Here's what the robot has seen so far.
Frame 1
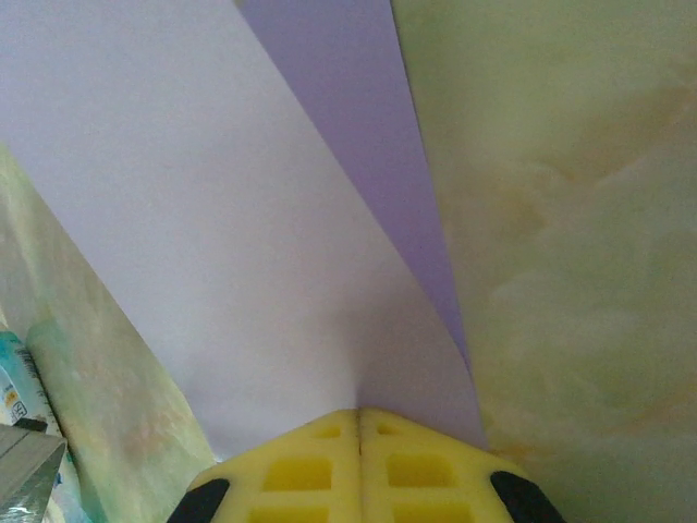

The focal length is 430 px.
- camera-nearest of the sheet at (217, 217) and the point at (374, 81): the point at (374, 81)
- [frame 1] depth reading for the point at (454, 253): 72 millimeters
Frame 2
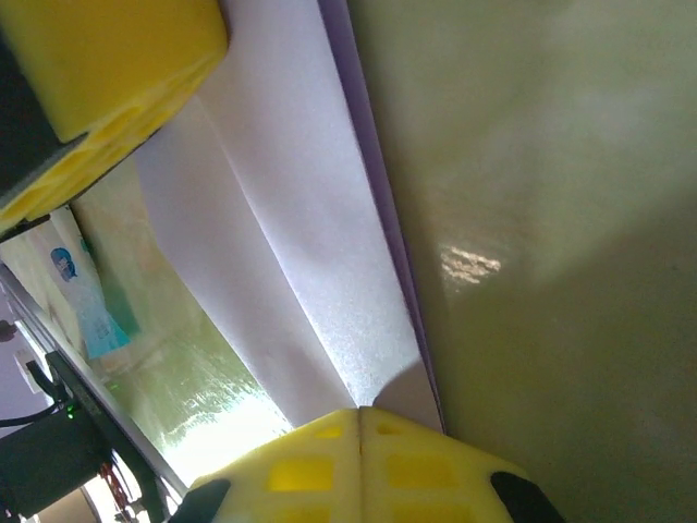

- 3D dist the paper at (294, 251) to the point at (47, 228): 162 millimeters
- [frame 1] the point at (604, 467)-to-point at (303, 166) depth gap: 22 millimeters
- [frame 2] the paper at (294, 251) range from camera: 94 millimeters
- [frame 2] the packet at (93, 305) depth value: 201 millimeters
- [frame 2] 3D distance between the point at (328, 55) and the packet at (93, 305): 186 millimeters
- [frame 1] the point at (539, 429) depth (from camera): 69 millimeters
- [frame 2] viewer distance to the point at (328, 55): 70 millimeters
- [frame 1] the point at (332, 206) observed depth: 83 millimeters
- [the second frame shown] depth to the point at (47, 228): 193 millimeters
